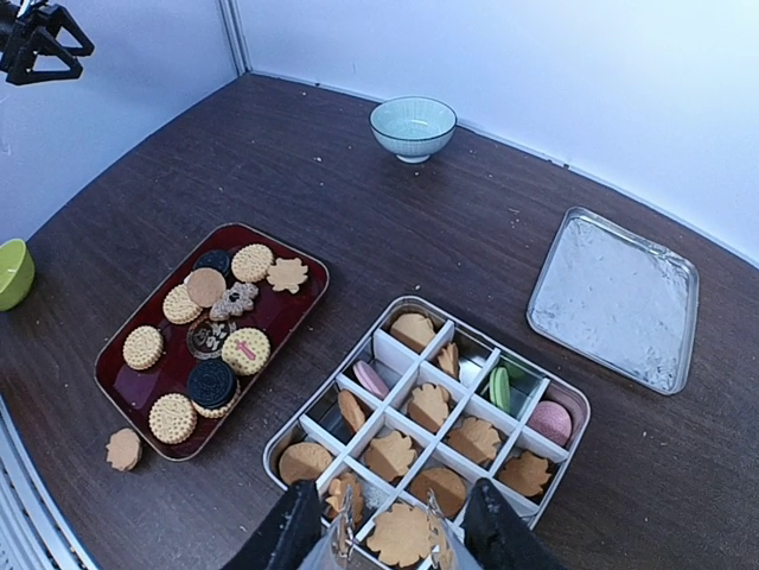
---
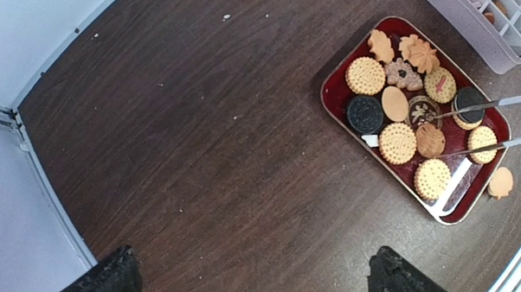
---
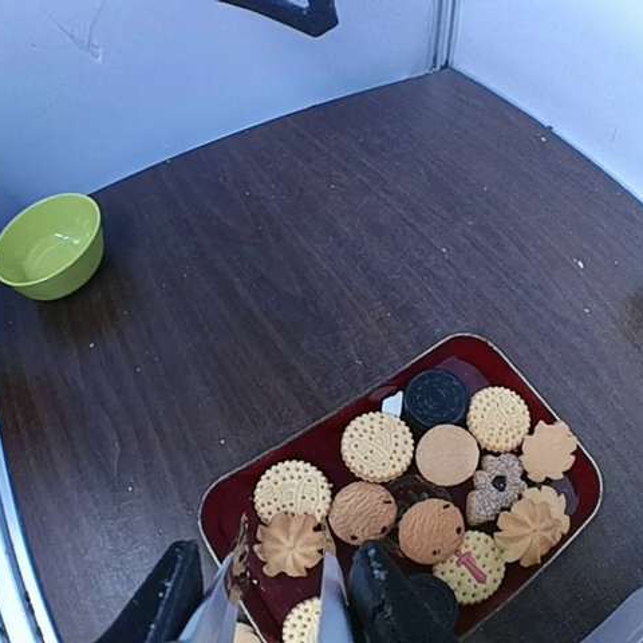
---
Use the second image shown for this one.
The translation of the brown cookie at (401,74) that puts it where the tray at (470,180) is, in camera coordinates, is 0.09 m right, 0.13 m down and 0.03 m back.
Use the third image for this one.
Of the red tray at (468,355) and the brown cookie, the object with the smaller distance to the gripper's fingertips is the brown cookie.
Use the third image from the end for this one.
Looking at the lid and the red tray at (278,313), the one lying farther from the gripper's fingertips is the lid.
